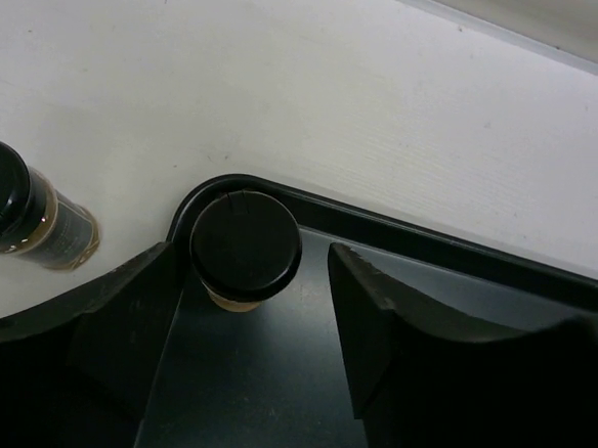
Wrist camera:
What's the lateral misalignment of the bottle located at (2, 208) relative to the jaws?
9 centimetres to the left
